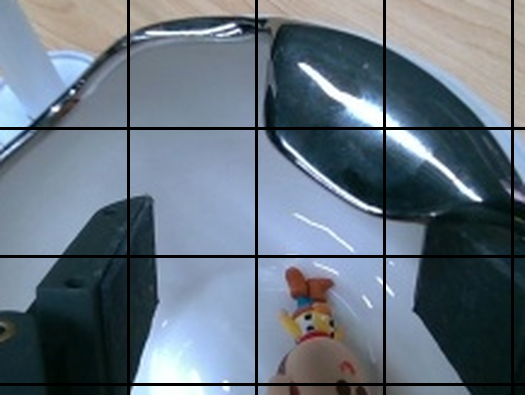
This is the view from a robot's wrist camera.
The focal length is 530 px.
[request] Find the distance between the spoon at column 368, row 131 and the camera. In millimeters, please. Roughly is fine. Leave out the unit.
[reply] 80
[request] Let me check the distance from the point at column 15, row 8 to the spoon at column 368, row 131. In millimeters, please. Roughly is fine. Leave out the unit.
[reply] 152
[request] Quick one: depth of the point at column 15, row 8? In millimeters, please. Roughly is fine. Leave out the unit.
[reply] 180
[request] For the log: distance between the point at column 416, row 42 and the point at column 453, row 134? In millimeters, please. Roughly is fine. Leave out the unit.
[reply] 179
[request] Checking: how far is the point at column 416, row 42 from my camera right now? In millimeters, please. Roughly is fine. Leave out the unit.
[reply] 243
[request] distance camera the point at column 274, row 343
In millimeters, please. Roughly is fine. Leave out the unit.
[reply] 163
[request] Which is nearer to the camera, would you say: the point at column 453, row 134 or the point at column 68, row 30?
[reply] point at column 453, row 134
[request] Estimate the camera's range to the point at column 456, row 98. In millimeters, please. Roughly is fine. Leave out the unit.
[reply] 84
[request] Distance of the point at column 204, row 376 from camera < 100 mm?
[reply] no
